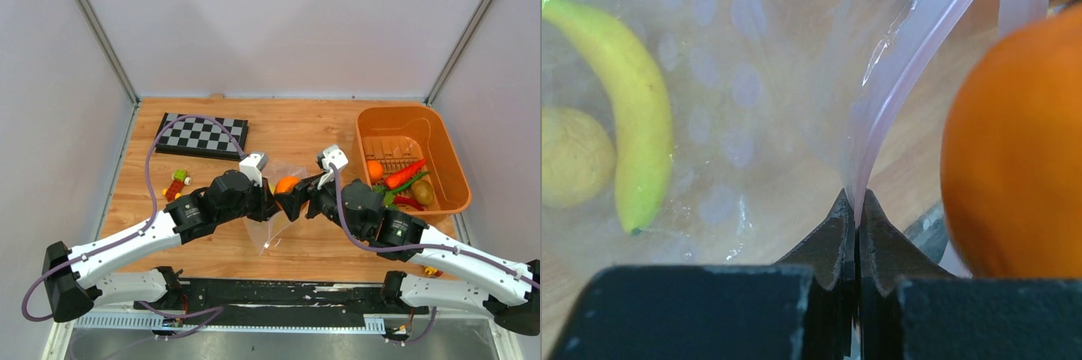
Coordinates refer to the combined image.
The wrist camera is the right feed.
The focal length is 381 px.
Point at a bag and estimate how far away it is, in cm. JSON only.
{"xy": [736, 70], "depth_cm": 33.0}
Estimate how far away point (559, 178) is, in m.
0.262
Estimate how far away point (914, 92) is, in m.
0.429
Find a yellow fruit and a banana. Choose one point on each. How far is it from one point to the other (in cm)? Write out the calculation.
Yellow fruit: pixel (552, 158), depth ≈ 26.0 cm
Banana: pixel (635, 114), depth ≈ 28.7 cm
Difference in the image plane ≈ 5.4 cm
Depth difference = 28.7 - 26.0 = 2.7 cm
Distance = sqrt(difference in the image plane^2 + depth difference^2) = sqrt(5.4^2 + 2.7^2) = 6.0 cm
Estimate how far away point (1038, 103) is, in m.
0.066
